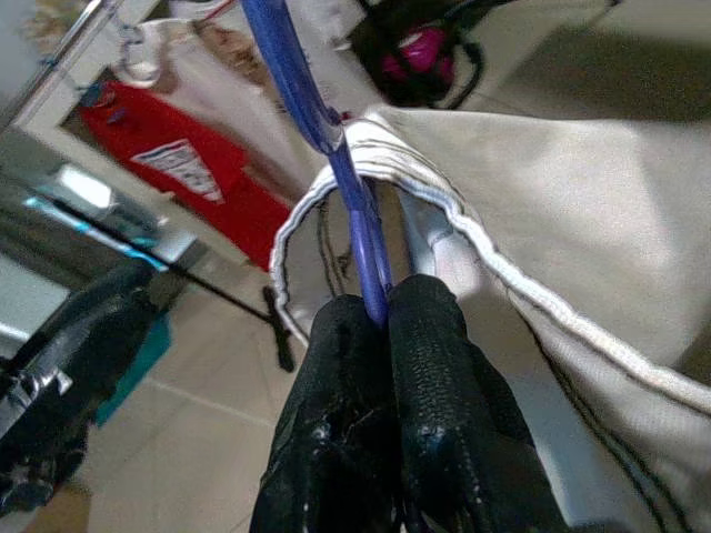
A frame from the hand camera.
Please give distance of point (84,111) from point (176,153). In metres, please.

0.199 m

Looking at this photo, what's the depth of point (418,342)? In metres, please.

0.068 m

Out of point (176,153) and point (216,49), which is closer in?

point (216,49)

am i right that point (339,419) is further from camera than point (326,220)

nope

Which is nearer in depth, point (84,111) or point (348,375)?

point (348,375)

